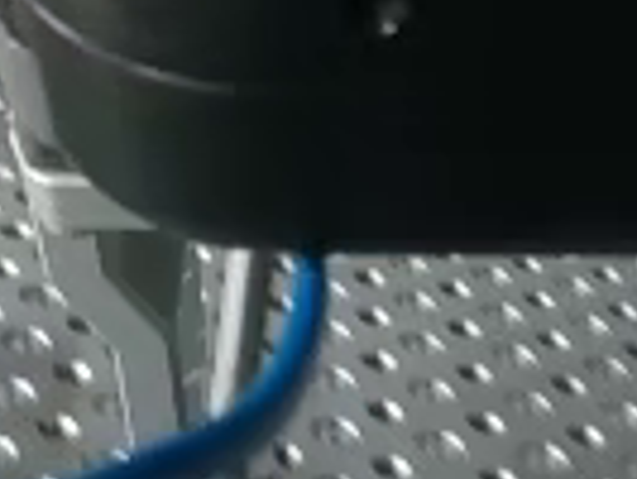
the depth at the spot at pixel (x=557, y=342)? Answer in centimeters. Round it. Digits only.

32

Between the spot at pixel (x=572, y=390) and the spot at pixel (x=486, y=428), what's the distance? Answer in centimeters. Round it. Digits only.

3

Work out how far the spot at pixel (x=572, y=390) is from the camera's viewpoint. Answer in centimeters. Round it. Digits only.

30

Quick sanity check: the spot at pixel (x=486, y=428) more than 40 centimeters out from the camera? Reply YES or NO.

NO.

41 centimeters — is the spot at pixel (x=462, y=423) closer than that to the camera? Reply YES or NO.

YES.

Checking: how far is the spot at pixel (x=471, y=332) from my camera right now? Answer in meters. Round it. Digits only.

0.32

